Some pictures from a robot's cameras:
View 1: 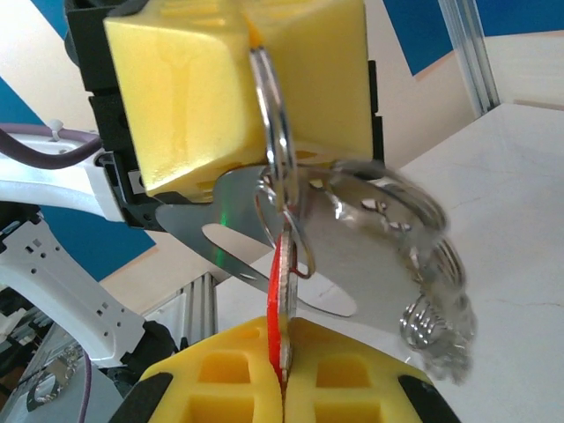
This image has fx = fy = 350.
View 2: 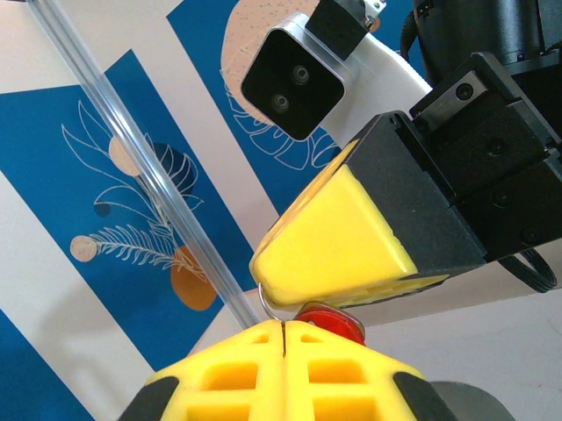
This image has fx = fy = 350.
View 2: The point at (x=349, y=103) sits 16 centimetres from the camera.
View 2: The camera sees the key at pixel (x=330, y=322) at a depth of 9 centimetres.
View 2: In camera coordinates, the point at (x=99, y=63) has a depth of 77 centimetres.
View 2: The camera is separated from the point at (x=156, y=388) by 6 centimetres.
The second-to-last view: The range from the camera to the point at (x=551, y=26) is 54 centimetres.
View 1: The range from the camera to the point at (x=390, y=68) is 69 centimetres.
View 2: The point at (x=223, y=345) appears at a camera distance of 8 centimetres.
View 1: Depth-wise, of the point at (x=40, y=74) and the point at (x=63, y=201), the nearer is the point at (x=63, y=201).
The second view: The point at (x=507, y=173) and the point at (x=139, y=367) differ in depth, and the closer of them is the point at (x=507, y=173).
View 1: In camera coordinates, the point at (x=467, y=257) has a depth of 45 centimetres.
